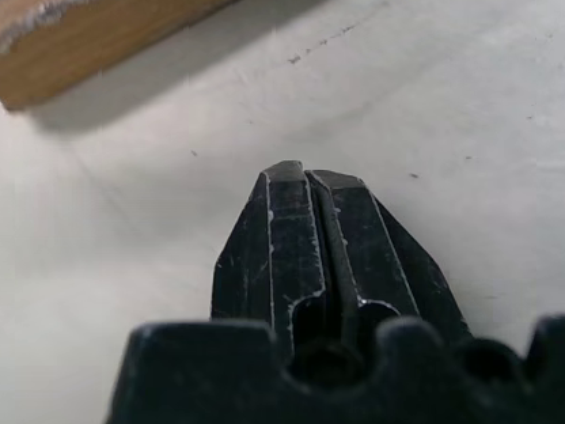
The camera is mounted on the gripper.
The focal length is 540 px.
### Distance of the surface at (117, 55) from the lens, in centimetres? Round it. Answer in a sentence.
The surface at (117, 55) appears at a camera distance of 12 centimeters.

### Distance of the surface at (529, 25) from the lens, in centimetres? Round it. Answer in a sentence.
The surface at (529, 25) appears at a camera distance of 15 centimeters.

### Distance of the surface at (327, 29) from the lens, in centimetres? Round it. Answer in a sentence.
The surface at (327, 29) appears at a camera distance of 14 centimeters.

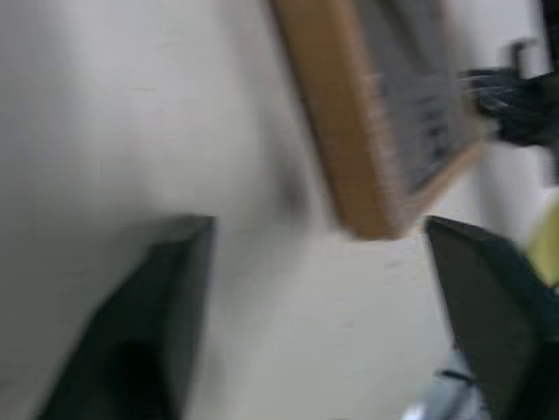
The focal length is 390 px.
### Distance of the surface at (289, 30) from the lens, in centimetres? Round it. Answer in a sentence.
The surface at (289, 30) appears at a camera distance of 13 centimeters.

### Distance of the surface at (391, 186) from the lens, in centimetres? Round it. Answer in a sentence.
The surface at (391, 186) appears at a camera distance of 14 centimeters.

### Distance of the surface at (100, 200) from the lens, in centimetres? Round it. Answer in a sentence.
The surface at (100, 200) appears at a camera distance of 9 centimeters.

